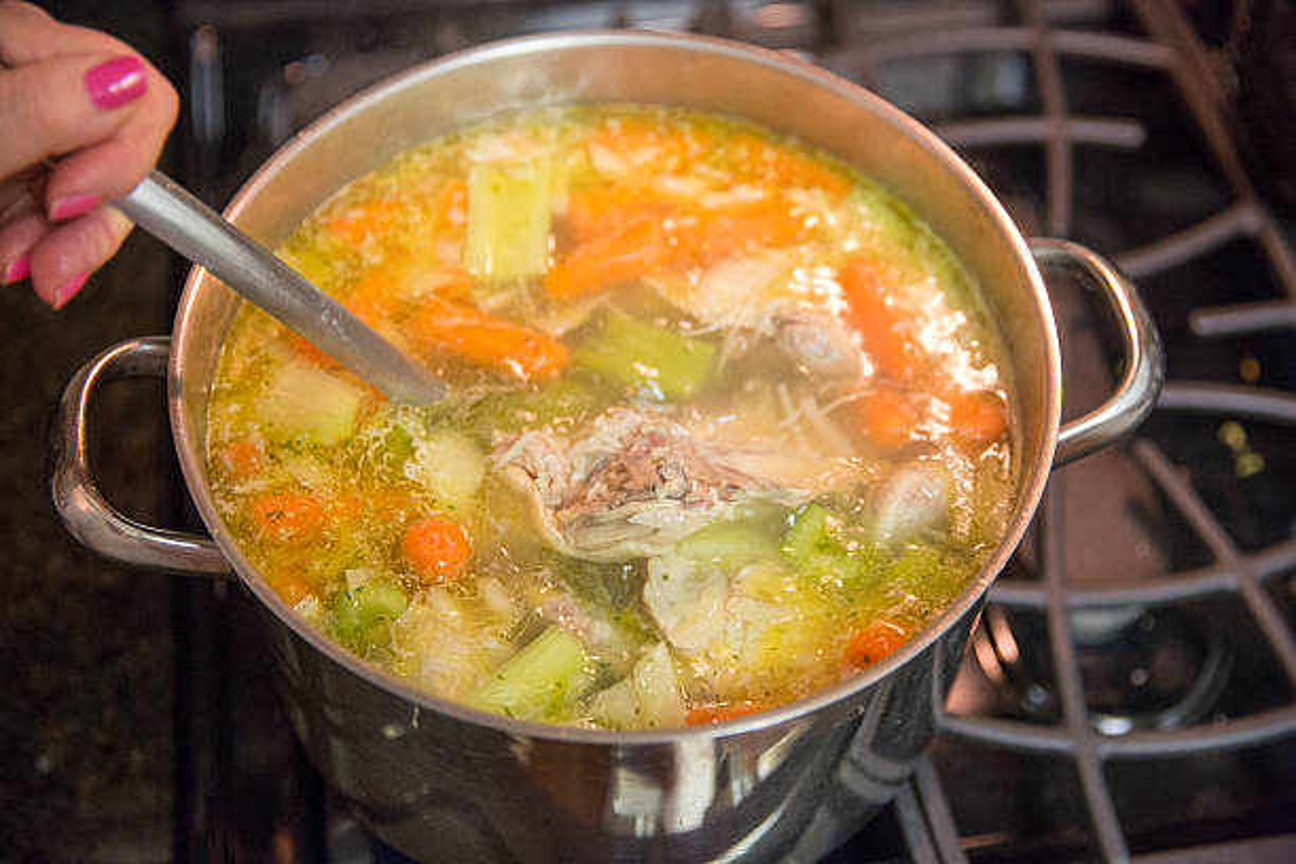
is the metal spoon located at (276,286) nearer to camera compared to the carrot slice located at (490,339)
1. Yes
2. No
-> 1
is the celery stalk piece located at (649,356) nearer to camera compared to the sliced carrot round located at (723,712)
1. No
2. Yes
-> 1
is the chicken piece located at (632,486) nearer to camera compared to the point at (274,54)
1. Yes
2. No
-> 1
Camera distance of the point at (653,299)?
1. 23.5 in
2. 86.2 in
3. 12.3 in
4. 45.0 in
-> 1
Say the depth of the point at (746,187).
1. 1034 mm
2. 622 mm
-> 2
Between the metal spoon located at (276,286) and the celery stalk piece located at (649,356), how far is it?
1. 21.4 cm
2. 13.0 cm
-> 2
